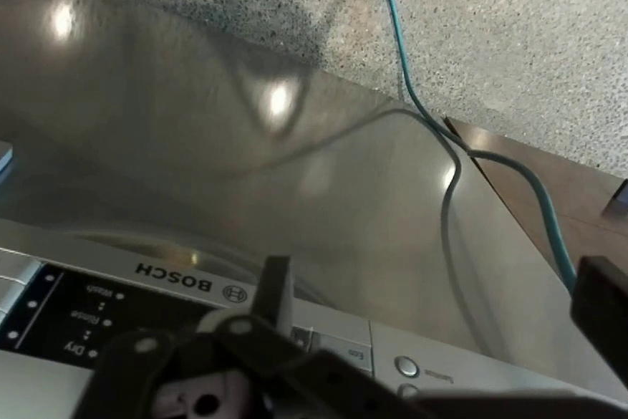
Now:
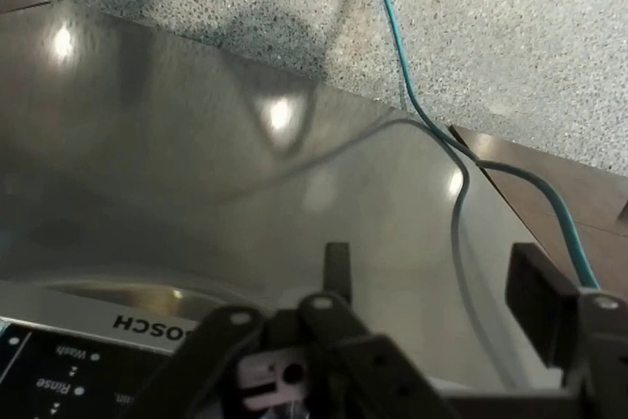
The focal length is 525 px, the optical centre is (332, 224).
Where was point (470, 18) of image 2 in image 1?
[469, 13]
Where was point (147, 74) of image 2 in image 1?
[156, 53]
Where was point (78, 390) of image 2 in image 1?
[106, 322]
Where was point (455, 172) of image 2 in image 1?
[447, 163]
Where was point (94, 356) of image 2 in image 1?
[119, 295]
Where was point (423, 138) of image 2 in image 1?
[419, 128]
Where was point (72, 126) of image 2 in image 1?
[87, 98]
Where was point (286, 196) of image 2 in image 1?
[287, 173]
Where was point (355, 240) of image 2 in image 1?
[351, 216]
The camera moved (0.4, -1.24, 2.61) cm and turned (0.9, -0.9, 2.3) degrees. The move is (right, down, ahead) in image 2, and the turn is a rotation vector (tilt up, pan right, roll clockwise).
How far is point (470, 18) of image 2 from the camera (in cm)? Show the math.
In image 1: (469, 13)
Lens distortion: small
With the camera's turn undone = (469, 13) rotated by (-0.9, 0.9, -2.3) degrees = (469, 16)
Disparity in y = 16 - 18 = -2 px, too small to triangulate
Depth by eye: about 84.5 cm
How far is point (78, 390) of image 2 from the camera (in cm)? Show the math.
In image 1: (106, 322)
Lens distortion: small
With the camera's turn undone = (106, 322) rotated by (-0.9, 0.9, -2.3) degrees = (119, 339)
Disparity in y = 339 - 390 = -51 px
Pixels from centre = 339 - 224 = 115 px
Depth = (focal length * move down - pixels from centre * move ahead) / disparity = (525 * (-1.24) - 115 * 2.61) / (-51) = (-651 - 300.15) / (-51) = -951.15 / (-51) = 18.6 cm
